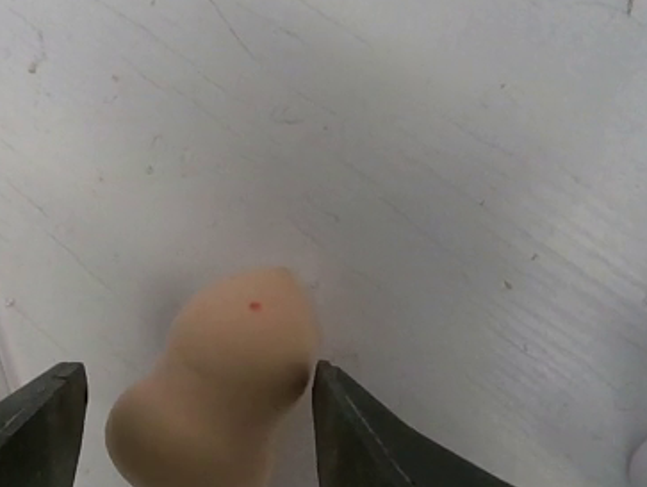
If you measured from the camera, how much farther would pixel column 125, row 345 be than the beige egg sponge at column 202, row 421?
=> 3.6 cm.
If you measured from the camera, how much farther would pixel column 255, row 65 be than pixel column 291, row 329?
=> 2.3 cm.
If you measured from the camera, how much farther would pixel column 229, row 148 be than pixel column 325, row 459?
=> 3.5 cm.
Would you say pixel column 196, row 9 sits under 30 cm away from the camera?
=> Yes.
